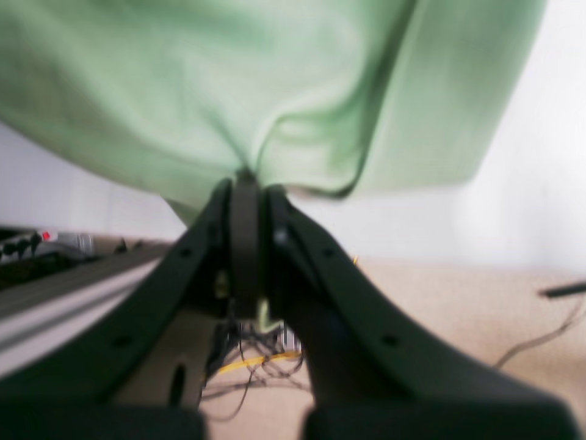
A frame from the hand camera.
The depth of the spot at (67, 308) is 9.3in.
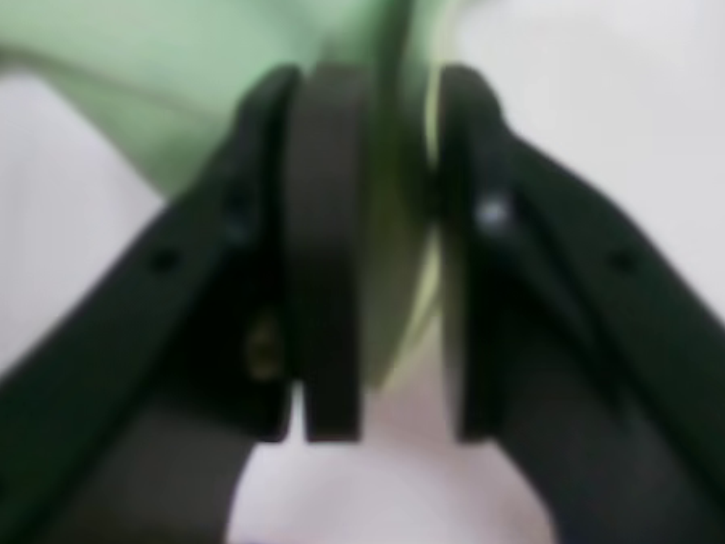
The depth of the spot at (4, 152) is 7.5in.
